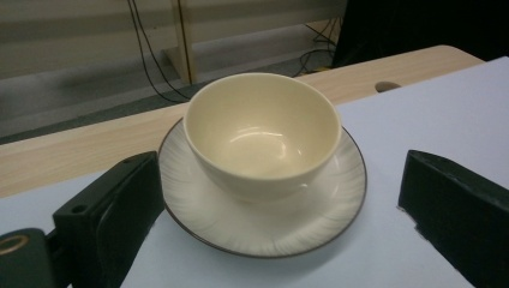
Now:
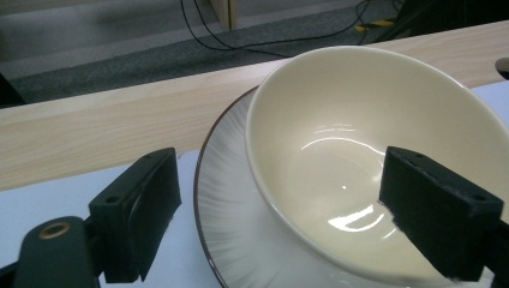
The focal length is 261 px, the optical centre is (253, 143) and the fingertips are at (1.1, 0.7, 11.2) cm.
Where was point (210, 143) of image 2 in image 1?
[166, 144]
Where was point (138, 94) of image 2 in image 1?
[111, 126]
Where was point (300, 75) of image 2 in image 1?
[218, 95]
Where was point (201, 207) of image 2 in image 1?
[163, 181]
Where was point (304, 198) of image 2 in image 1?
[237, 169]
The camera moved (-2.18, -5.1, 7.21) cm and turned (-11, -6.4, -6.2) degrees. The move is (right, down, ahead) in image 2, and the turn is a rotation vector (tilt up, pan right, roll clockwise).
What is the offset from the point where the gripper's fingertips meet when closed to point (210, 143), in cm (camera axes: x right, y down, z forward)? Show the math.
In image 1: (166, 144)
Lens distortion: small
With the camera's turn undone = (166, 144) rotated by (11, 6.4, 6.2) degrees = (199, 86)
Disparity in y = 86 - 143 = -57 px
Pixels from centre = 86 - 143 = -57 px
Depth = (focal length * move down - pixels from centre * move ahead) / disparity = (261 * (-5.1) - (-57) * 7.21) / (-57) = (-1331.1 - (-410.97)) / (-57) = -920.13 / (-57) = 16.1 cm
Right of the camera = (x - centre x) * depth / focal length = (210 - 253) * 16.1 / 261 = -2.7 cm
Down from the camera = (y - centre y) * depth / focal length = (143 - 143) * 16.1 / 261 = 0.0 cm
From the fingertips = (right, down, depth) - fingertips = (-2.7, 0.0, 16.1) - (1.1, 0.7, 11.2) = (-3.8, -0.7, 4.9) cm
Between the fingers? no
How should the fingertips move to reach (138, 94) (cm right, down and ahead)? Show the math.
In image 1: (111, 126)
Lens distortion: small
With the camera's turn undone = (111, 126) rotated by (11, 6.4, 6.2) degrees = (148, 63)
Disparity in y = 63 - 94 = -31 px
Pixels from centre = 63 - 143 = -80 px
Depth = (focal length * move down - pixels from centre * move ahead) / disparity = (261 * (-5.1) - (-80) * 7.21) / (-31) = (-1331.1 - (-576.8)) / (-31) = -754.3 / (-31) = 24.3 cm
Right of the camera = (x - centre x) * depth / focal length = (138 - 253) * 24.3 / 261 = -10.7 cm
Down from the camera = (y - centre y) * depth / focal length = (94 - 143) * 24.3 / 261 = -4.6 cm
From the fingertips = (right, down, depth) - fingertips = (-10.7, -4.6, 24.3) - (1.1, 0.7, 11.2) = (-11.8, -5.3, 13.1) cm
Between the fingers? no
